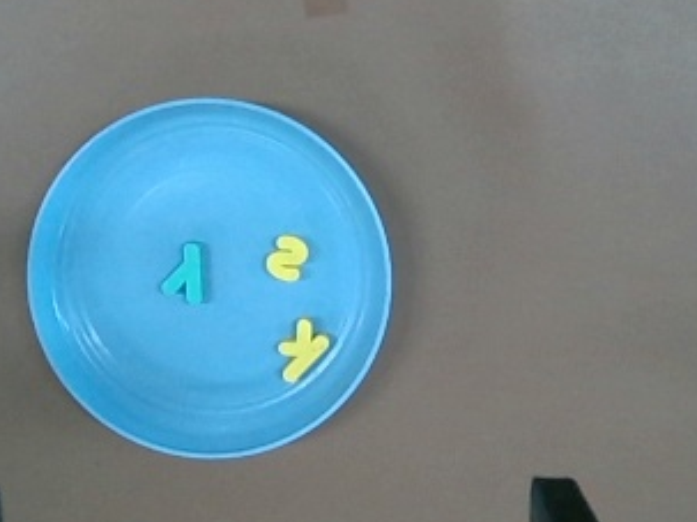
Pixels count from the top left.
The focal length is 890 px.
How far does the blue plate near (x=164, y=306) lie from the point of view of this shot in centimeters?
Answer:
50.2 centimetres.
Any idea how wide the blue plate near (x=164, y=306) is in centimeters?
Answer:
19.7 centimetres.
